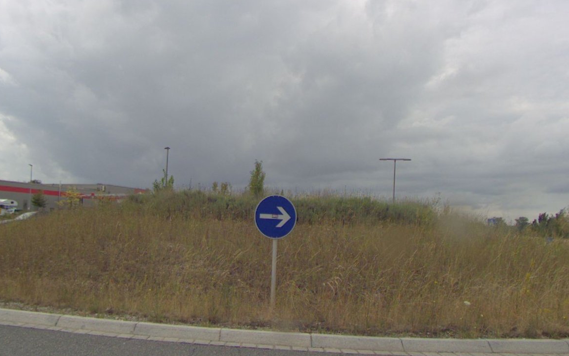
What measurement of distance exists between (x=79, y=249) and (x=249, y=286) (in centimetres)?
433

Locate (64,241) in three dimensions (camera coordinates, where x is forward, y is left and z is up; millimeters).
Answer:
(10504, 5036, -1380)

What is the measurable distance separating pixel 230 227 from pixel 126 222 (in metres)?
2.52

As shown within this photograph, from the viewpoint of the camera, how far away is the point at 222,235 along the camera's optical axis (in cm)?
1076

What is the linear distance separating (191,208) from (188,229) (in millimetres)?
2243

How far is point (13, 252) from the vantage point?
948cm

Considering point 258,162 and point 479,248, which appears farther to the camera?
point 258,162

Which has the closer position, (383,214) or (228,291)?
(228,291)

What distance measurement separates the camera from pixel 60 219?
38.4ft

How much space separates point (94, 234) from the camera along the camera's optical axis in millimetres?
10299

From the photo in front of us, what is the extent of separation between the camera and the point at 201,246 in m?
9.58

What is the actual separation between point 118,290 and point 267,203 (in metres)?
2.72

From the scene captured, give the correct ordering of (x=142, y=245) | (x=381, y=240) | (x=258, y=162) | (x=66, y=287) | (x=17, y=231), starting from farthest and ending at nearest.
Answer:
(x=258, y=162)
(x=17, y=231)
(x=381, y=240)
(x=142, y=245)
(x=66, y=287)

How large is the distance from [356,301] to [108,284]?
4.00m

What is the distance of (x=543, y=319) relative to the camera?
21.8 ft

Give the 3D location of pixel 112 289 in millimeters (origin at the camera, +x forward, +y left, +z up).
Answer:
(7662, 2847, -1774)

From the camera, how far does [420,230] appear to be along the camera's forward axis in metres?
12.3

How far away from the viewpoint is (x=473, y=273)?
9.10 metres

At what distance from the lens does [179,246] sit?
32.0 ft

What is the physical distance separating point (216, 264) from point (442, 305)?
3.84 m

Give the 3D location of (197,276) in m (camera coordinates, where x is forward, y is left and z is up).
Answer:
(8.31, 1.53, -1.66)

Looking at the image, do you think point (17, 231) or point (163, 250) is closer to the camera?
point (163, 250)

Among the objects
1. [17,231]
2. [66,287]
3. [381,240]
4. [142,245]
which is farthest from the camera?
[17,231]
